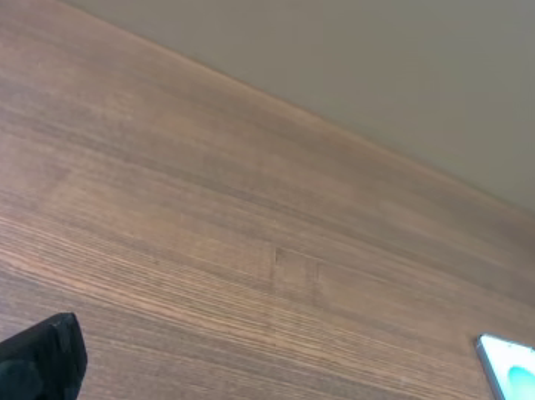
how far sideways is the phone from the tool tip
(Unit: mm) Roughly is fine. Answer: Right by 158 millimeters
Is the gripper going to be short of the phone even after moving 90 millimeters in the direction it points? (Y/N) Answer: Y
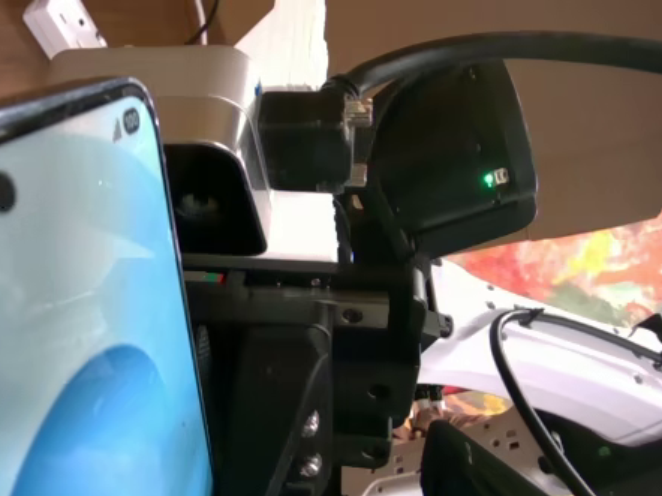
how far sideways is the white plug from the tool tip
(Unit: mm) Roughly is fine. Answer: Left by 166 millimeters
Is the gripper going to be short of the white plug even after moving 800 millimeters in the direction it points? (Y/N) Answer: N
